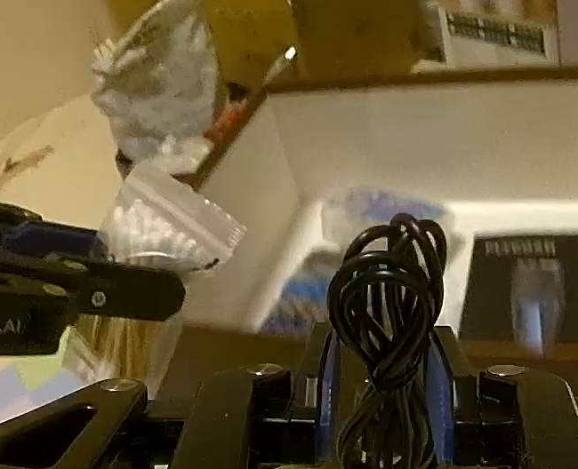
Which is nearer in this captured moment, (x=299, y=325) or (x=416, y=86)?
(x=299, y=325)

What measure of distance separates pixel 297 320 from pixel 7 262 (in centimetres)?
26.9

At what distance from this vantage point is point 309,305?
0.432 metres

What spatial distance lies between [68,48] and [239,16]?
649mm

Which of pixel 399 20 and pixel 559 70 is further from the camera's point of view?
pixel 399 20

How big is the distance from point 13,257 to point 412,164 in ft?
1.214

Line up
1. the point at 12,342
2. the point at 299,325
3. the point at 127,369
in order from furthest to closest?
1. the point at 299,325
2. the point at 127,369
3. the point at 12,342

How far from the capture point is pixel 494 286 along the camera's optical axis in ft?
1.235

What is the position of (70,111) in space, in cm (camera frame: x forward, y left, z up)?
(167.5, 58.3, 31.3)

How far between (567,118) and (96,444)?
0.426 metres

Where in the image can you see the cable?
(389, 350)

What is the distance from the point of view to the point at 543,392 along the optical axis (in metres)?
0.089

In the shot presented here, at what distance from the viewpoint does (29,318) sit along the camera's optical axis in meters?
0.169

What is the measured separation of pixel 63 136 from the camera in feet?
5.152

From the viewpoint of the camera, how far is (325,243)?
1.678ft

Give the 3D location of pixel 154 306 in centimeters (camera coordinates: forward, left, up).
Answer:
(22.7, 4.7, -2.5)

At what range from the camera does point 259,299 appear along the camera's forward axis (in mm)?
493

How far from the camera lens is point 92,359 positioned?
0.761 feet
